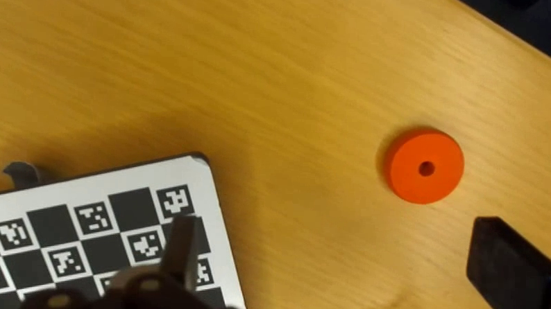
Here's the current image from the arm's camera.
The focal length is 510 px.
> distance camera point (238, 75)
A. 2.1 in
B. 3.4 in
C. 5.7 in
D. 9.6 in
D
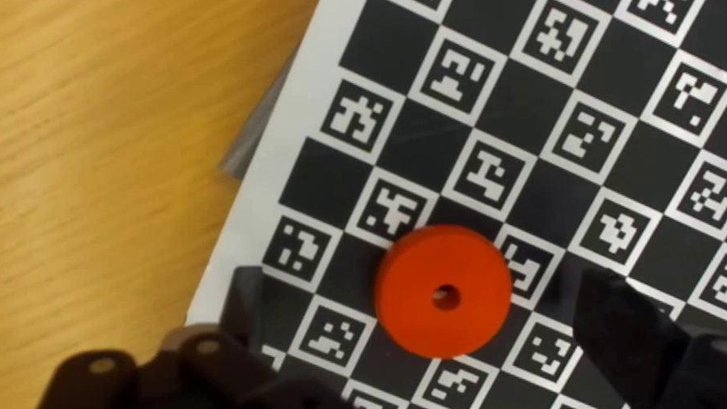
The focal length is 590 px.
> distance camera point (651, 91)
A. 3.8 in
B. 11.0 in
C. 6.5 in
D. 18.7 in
C
